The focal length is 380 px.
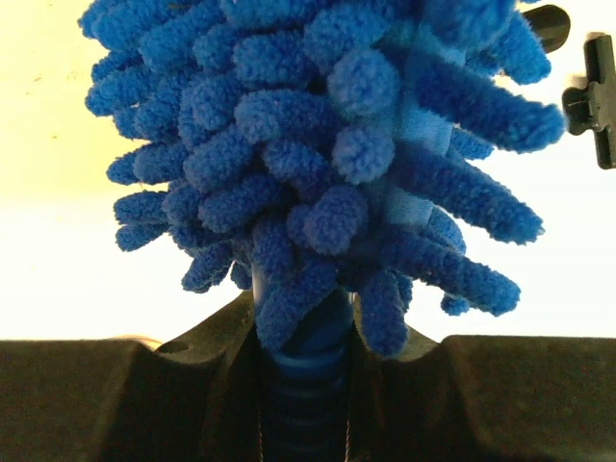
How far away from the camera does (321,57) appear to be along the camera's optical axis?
0.198 feet

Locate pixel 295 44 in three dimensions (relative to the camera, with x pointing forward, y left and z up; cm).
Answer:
(6.3, 0.2, 3.1)

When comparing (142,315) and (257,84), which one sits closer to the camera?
(257,84)

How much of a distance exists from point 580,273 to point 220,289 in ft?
0.958

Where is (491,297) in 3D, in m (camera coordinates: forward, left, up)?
(0.065, -0.032, -0.012)

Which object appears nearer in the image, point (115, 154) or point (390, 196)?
point (390, 196)

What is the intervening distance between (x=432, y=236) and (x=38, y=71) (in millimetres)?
285

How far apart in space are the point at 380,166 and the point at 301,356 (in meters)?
0.050

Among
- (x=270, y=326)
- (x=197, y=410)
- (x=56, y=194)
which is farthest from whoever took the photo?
(x=56, y=194)

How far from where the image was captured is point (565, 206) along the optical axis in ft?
0.989

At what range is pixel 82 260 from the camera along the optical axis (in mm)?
265

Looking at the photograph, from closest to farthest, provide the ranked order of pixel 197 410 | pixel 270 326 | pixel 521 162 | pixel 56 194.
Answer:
1. pixel 197 410
2. pixel 270 326
3. pixel 56 194
4. pixel 521 162

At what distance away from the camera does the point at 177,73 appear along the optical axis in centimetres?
7.5

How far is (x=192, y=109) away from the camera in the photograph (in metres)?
0.071

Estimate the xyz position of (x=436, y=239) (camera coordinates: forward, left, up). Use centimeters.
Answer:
(7.9, -2.7, -0.2)

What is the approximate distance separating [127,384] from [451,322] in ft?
0.998

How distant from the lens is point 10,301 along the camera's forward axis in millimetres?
262

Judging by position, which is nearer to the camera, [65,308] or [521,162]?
[65,308]

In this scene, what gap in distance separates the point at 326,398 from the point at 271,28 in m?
0.083

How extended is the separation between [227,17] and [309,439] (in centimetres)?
9.7

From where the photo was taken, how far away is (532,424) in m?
0.032

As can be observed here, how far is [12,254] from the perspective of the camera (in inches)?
10.19

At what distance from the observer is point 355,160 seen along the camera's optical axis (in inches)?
2.37
